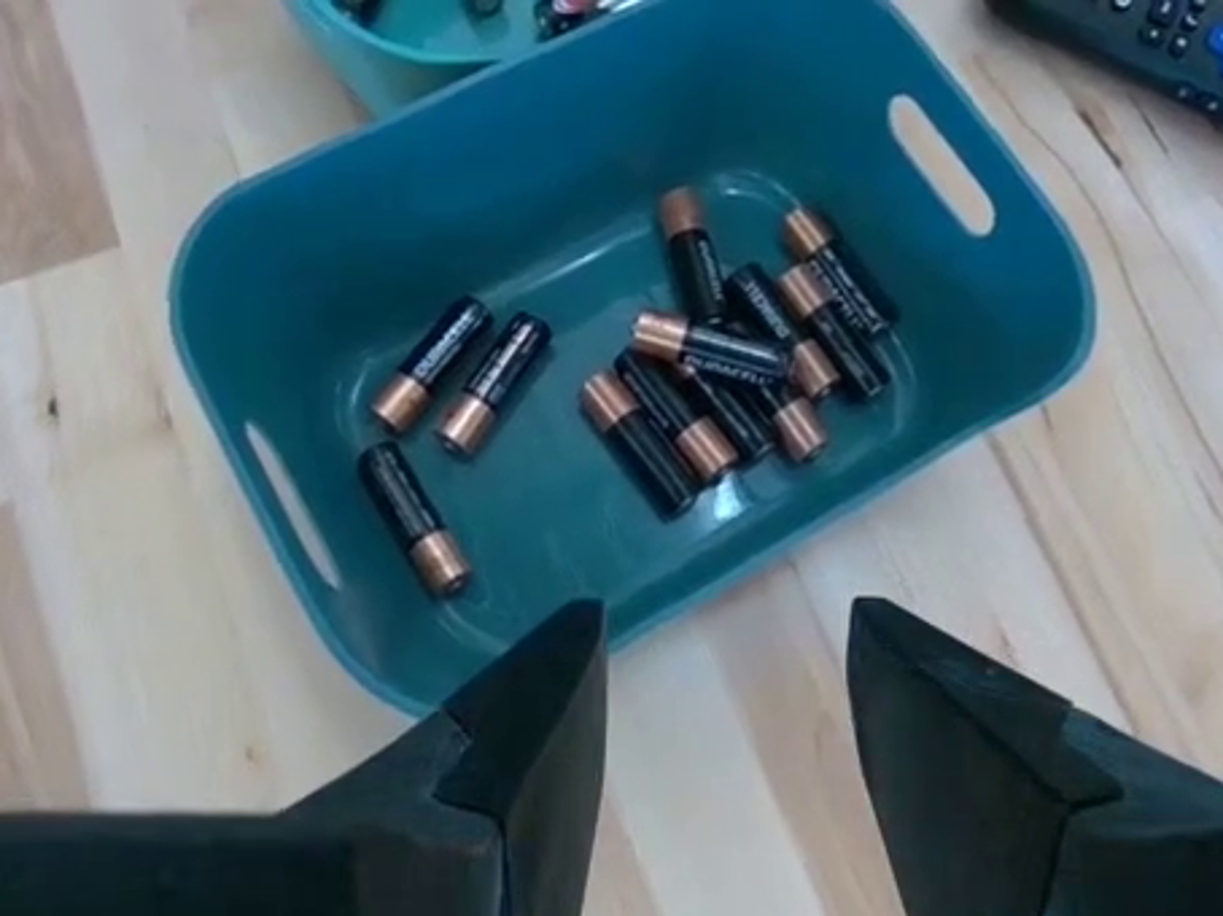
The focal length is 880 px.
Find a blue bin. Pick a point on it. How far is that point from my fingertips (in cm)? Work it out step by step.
Where the fingertips would meet: pixel (724, 645), depth ~ 10.9 cm
Blue bin: pixel (292, 284), depth ~ 24.3 cm
Forward = object depth - fingertip depth = 24.3 - 10.9 = 13.4 cm
Right of the fingertips ~ -10.8 cm
Down from the fingertips ~ -7.8 cm
Distance = sqrt(forward**2 + right**2 + down**2) = sqrt(13.4**2 + (-10.8)**2 + (-7.8)**2) = 18.9 cm
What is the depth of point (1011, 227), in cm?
22.9
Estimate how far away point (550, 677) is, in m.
0.08
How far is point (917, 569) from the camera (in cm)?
27.5
